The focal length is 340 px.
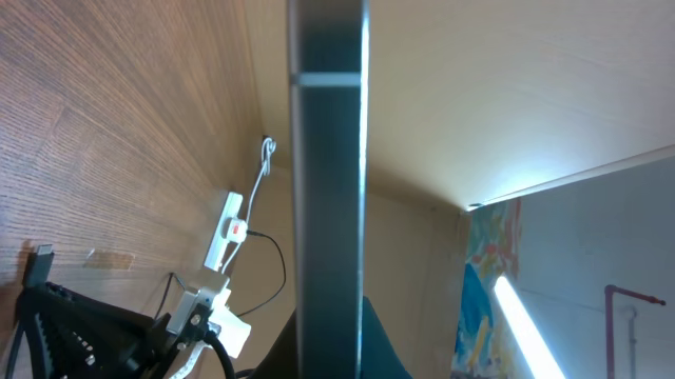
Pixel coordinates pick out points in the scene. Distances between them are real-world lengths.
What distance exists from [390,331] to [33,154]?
43.64 inches

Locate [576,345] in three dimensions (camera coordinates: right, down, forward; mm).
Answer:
(1492, 976, 2121)

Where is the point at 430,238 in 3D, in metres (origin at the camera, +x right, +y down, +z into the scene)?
(0.330, 0.171, 1.222)

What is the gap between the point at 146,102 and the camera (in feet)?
1.029

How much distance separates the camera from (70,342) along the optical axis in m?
0.223

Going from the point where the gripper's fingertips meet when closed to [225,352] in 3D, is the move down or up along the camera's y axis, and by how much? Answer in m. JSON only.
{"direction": "down", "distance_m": 0.077}

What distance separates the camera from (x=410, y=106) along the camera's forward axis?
651 mm

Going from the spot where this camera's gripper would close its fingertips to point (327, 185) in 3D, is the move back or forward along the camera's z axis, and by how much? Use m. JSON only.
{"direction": "back", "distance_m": 0.043}

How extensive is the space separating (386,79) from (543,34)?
0.787ft

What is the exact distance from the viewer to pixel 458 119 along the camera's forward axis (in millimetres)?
652

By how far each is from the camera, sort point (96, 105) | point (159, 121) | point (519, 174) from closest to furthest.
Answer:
point (96, 105)
point (159, 121)
point (519, 174)

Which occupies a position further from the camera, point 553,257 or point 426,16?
point 553,257

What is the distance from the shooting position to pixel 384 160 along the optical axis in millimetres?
945

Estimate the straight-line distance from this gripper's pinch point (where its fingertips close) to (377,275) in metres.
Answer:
1.103

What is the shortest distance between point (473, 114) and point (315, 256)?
639mm

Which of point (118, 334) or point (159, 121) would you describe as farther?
point (159, 121)

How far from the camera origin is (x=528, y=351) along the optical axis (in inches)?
82.39

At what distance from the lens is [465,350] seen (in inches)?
105.84

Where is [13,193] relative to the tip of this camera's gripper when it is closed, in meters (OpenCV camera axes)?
(-0.191, -0.032, 0.104)

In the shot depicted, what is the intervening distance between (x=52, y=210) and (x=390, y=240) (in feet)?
3.428

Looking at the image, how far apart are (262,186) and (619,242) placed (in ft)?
7.602

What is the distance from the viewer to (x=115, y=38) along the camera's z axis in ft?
0.815

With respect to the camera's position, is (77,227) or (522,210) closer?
(77,227)

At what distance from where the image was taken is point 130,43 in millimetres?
266

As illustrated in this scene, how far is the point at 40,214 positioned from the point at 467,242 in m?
1.231

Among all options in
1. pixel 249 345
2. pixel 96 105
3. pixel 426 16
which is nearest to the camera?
pixel 96 105

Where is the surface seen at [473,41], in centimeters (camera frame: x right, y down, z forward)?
(18.0, -20.0, 45.5)
